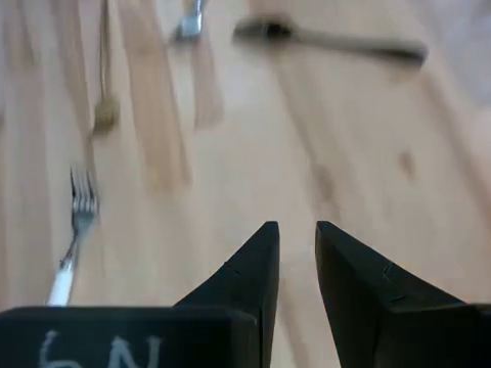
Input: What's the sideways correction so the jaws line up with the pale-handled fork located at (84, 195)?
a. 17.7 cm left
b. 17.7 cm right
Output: a. 17.7 cm left
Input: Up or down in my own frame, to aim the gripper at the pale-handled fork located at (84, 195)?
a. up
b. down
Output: b. down
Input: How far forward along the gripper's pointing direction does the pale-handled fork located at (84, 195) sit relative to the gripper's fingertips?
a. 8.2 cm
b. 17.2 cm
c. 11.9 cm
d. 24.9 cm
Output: b. 17.2 cm
